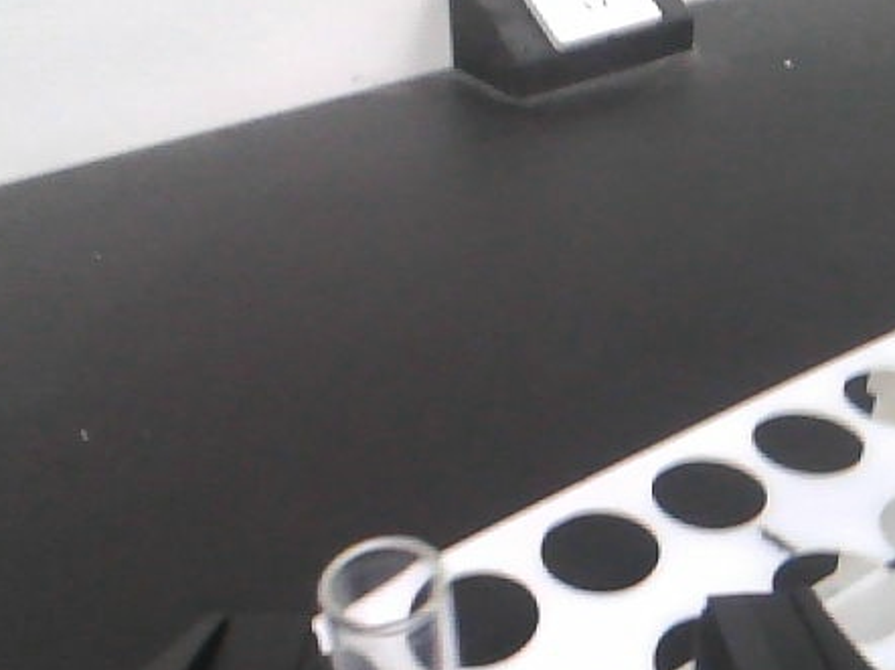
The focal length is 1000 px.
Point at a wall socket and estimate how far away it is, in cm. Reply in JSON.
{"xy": [578, 11], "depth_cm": 66.2}
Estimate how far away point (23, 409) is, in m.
0.41
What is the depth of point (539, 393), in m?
0.40
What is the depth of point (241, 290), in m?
0.48
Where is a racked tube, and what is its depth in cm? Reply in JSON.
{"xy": [385, 592], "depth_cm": 12.7}
